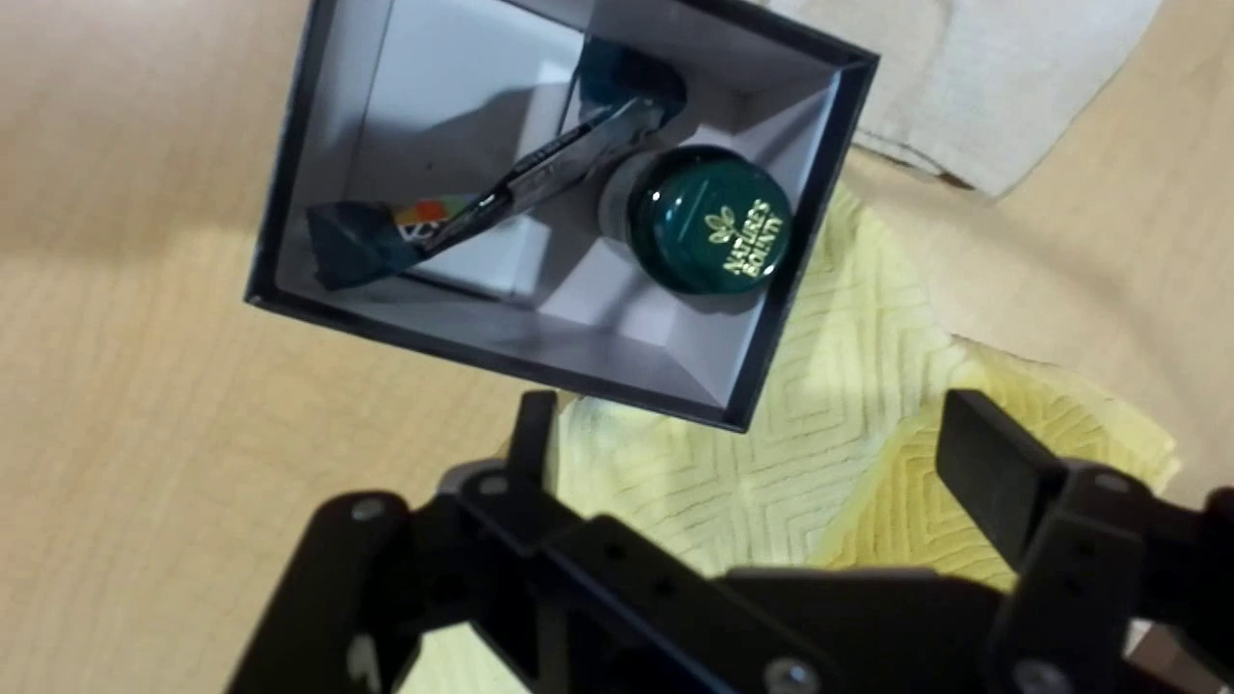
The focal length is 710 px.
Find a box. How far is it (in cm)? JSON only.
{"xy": [435, 88], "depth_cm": 28.0}
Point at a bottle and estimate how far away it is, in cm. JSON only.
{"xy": [696, 208], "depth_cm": 20.5}
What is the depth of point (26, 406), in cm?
28.5
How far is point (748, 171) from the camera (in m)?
0.207
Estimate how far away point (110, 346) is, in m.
0.285
